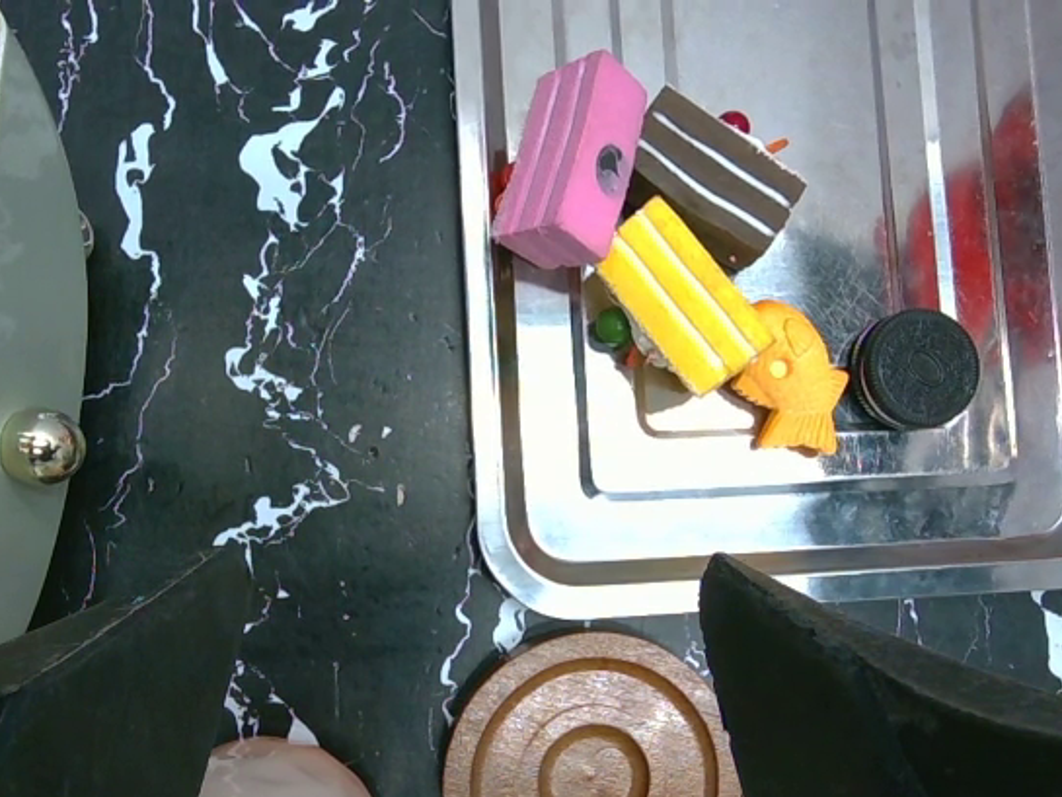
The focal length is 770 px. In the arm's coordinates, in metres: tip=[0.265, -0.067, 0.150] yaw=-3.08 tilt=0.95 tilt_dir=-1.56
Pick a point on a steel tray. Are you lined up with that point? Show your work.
Steel tray: at (932, 115)
Going straight down, the gripper lands at: (446, 552)
Offset right in the picture ≈ 0.194 m
Offset up in the picture ≈ 0.177 m
Picture right, in the arm's axes = (cos(yaw), sin(yaw)) = (cos(-3.08), sin(-3.08)) = (-0.998, -0.062)
Picture up, in the arm's axes = (-sin(yaw), cos(yaw)) = (0.062, -0.998)
Move = offset right × picture right + offset up × picture up = 0.194 × (-0.998, -0.062) + 0.177 × (0.062, -0.998) = (-0.183, -0.189) m
Goal = tip + move = (0.265, -0.067) + (-0.183, -0.189) = (0.082, -0.256) m
Distance to move = √((-0.183)² + (-0.189)²) = 0.263 m
Lined up (within 0.02 m)? 0.263 ≥ 0.02, so no
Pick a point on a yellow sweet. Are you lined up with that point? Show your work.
Yellow sweet: at (659, 271)
Going straight down, the gripper lands at: (446, 552)
Offset right in the picture ≈ 0.070 m
Offset up in the picture ≈ 0.097 m
Picture right, in the arm's axes = (cos(yaw), sin(yaw)) = (cos(-3.08), sin(-3.08)) = (-0.998, -0.062)
Picture up, in the arm's axes = (-sin(yaw), cos(yaw)) = (0.062, -0.998)
Move = offset right × picture right + offset up × picture up = 0.070 × (-0.998, -0.062) + 0.097 × (0.062, -0.998) = (-0.064, -0.101) m
Goal = tip + move = (0.265, -0.067) + (-0.064, -0.101) = (0.201, -0.168) m
Distance to move = √((-0.064)² + (-0.101)²) = 0.120 m
Lined up (within 0.02 m)? 0.120 ≥ 0.02, so no
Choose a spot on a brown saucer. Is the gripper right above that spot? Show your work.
Brown saucer: at (591, 770)
Going straight down, the gripper lands at: (446, 552)
Offset right in the picture ≈ 0.053 m
Offset up in the picture ≈ -0.078 m
Picture right, in the arm's axes = (cos(yaw), sin(yaw)) = (cos(-3.08), sin(-3.08)) = (-0.998, -0.062)
Picture up, in the arm's axes = (-sin(yaw), cos(yaw)) = (0.062, -0.998)
Move = offset right × picture right + offset up × picture up = 0.053 × (-0.998, -0.062) + (-0.078) × (0.062, -0.998) = (-0.058, 0.075) m
Goal = tip + move = (0.265, -0.067) + (-0.058, 0.075) = (0.207, 0.008) m
Distance to move = √((-0.058)² + 0.075²) = 0.095 m
Lined up (within 0.02 m)? 0.095 ≥ 0.02, so no
